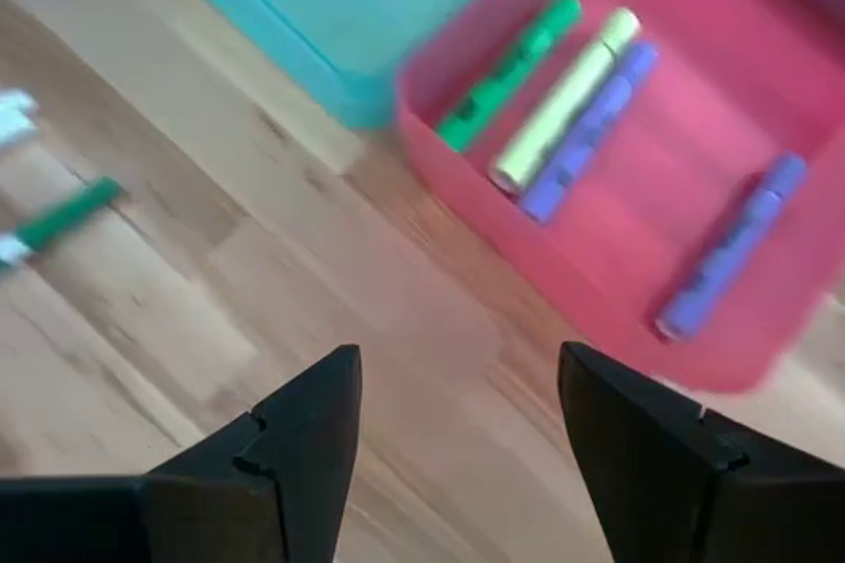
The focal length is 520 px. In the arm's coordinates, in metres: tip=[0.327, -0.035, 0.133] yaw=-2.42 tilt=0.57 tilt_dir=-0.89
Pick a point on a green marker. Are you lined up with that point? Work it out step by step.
Green marker: at (10, 249)
Spot straight below the gripper: (429, 378)
Gap right in the image ≈ -0.191 m
Gap up in the image ≈ 0.056 m
Image right, in the arm's axes = (cos(yaw), sin(yaw)) = (cos(-2.42), sin(-2.42)) = (-0.751, -0.661)
Image up, in the arm's axes = (-sin(yaw), cos(yaw)) = (0.661, -0.751)
Move = gap right × image right + gap up × image up = -0.191 × (-0.751, -0.661) + 0.056 × (0.661, -0.751) = (0.180, 0.084) m
Goal = tip + move = (0.327, -0.035) + (0.180, 0.084) = (0.507, 0.049) m
Distance to move = √(0.180² + 0.084²) = 0.199 m
Lined up (within 0.02 m)? 0.199 ≥ 0.02, so no
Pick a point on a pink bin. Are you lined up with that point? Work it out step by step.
Pink bin: at (768, 84)
Spot straight below the gripper: (429, 378)
Gap right in the image ≈ 0.196 m
Gap up in the image ≈ 0.164 m
Image right, in the arm's axes = (cos(yaw), sin(yaw)) = (cos(-2.42), sin(-2.42)) = (-0.751, -0.661)
Image up, in the arm's axes = (-sin(yaw), cos(yaw)) = (0.661, -0.751)
Move = gap right × image right + gap up × image up = 0.196 × (-0.751, -0.661) + 0.164 × (0.661, -0.751) = (-0.039, -0.253) m
Goal = tip + move = (0.327, -0.035) + (-0.039, -0.253) = (0.288, -0.288) m
Distance to move = √((-0.039)² + (-0.253)²) = 0.256 m
Lined up (within 0.02 m)? 0.256 ≥ 0.02, so no
